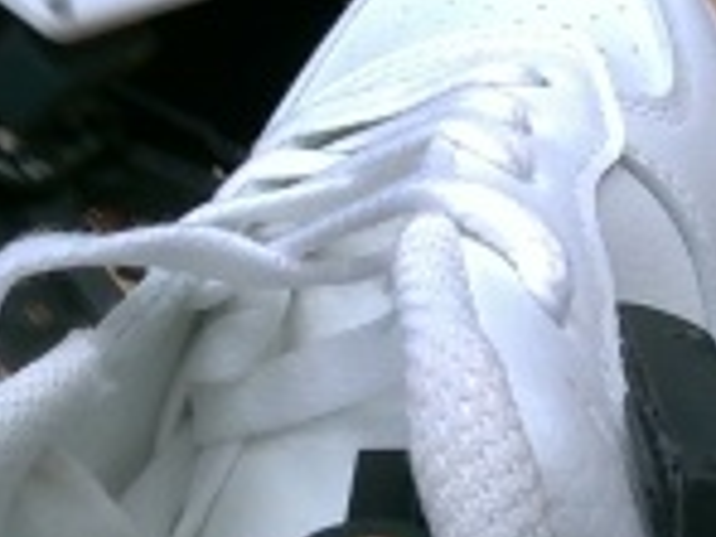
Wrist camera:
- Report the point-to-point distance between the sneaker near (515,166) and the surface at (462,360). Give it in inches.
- around 1.6 inches
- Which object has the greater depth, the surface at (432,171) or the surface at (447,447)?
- the surface at (432,171)
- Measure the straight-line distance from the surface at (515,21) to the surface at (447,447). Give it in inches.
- around 4.0 inches
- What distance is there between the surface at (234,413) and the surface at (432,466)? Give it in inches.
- around 2.0 inches
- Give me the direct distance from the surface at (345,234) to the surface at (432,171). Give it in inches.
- around 0.5 inches
